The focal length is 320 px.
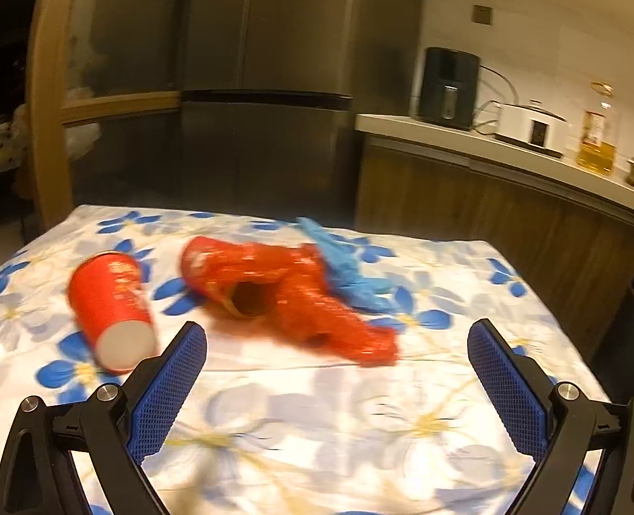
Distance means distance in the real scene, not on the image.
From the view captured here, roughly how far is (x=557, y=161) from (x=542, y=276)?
331mm

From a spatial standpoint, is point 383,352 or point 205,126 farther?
point 205,126

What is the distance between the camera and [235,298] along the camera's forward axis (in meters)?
0.248

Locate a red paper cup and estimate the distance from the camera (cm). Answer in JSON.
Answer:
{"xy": [112, 310], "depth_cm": 18.5}

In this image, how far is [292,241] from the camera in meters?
0.422

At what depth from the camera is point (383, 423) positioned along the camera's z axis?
19.4 centimetres

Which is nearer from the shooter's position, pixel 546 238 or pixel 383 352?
pixel 383 352

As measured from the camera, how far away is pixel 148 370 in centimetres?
8.1

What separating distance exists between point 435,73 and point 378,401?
1122 mm

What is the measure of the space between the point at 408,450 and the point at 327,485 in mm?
58

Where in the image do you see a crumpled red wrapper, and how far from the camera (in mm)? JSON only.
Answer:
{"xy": [286, 297], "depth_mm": 237}

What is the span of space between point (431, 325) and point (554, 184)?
2.199 ft

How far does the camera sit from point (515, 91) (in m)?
0.988

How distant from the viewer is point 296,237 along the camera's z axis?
1.432 ft

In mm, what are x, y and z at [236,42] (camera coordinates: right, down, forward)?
(-271, -678, 825)

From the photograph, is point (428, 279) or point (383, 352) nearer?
point (383, 352)

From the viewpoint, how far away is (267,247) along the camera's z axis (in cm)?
25.0

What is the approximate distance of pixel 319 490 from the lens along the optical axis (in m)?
0.149

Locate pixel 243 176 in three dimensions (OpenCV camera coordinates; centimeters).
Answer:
(-24.3, -26.2, 100.8)
